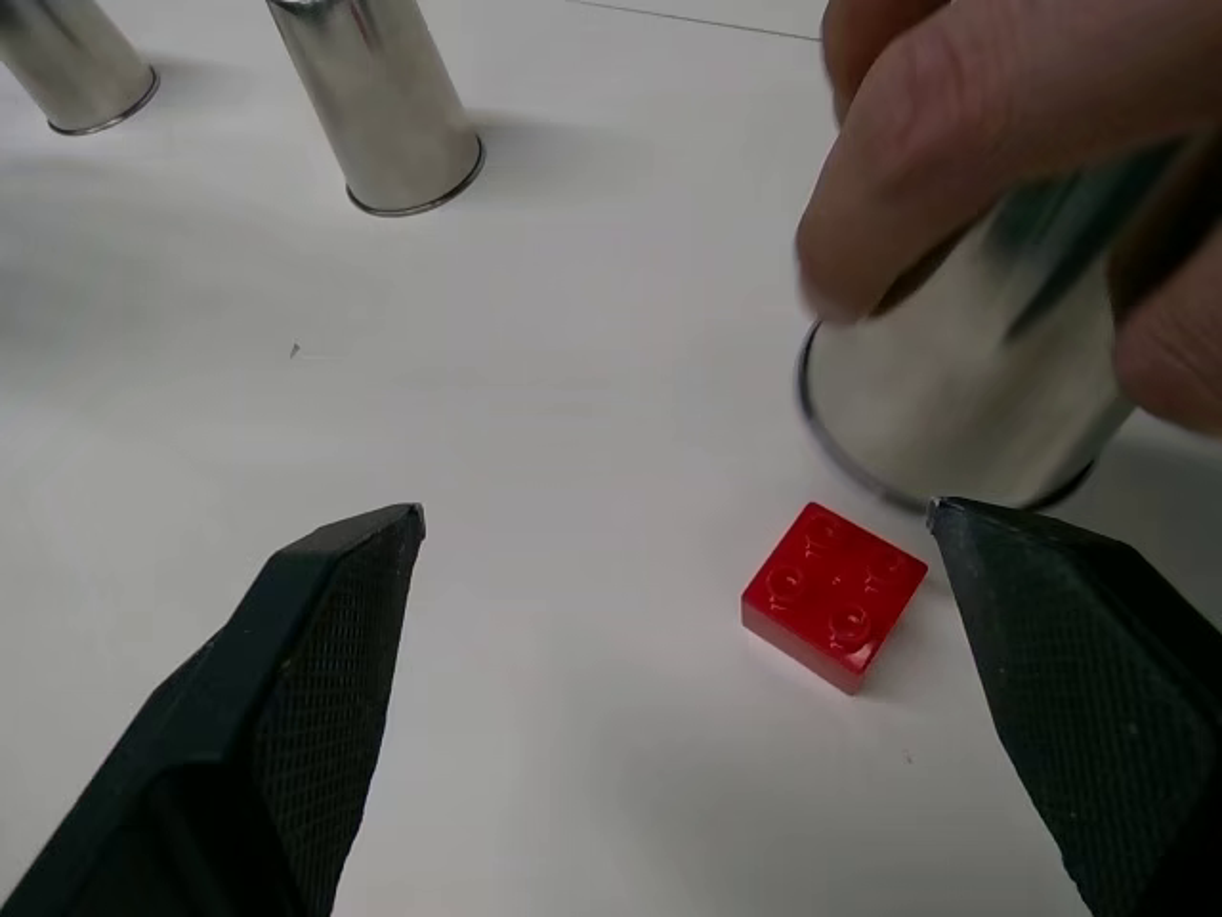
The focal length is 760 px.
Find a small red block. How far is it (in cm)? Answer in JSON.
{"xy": [835, 595], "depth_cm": 17.5}
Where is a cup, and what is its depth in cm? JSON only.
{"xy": [972, 392], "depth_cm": 14.8}
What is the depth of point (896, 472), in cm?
18.2
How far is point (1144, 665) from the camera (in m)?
0.063
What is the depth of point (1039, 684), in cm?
7.7
